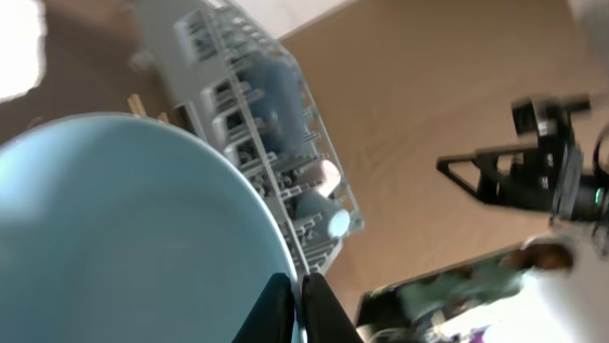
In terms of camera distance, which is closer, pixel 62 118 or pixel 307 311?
pixel 307 311

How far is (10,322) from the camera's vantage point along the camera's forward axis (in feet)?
0.38

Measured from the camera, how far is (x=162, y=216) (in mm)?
132

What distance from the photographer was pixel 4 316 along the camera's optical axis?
0.12 m

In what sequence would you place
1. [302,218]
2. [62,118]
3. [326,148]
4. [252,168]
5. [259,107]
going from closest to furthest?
[62,118]
[252,168]
[259,107]
[302,218]
[326,148]

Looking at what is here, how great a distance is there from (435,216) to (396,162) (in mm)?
187

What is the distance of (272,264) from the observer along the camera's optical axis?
11.4 centimetres

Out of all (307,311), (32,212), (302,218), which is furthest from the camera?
(302,218)

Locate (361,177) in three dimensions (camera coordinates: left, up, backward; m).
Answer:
(-0.170, -0.019, -1.053)

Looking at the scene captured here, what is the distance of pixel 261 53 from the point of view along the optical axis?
0.63 meters

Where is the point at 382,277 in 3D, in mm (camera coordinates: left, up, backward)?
(-233, -318, -1064)

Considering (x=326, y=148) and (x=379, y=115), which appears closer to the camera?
(x=326, y=148)

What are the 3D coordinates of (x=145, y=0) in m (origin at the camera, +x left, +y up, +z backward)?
(0.209, 0.224, -0.450)

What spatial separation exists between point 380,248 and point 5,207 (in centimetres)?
102.2

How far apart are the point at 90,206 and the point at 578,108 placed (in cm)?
44.3

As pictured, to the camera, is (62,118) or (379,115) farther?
(379,115)

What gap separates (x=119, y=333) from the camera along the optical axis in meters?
0.13

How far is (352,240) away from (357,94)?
0.44 meters

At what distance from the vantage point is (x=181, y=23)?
17.33 inches

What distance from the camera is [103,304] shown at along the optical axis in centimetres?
12.9

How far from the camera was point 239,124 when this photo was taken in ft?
1.42

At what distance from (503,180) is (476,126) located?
0.69m
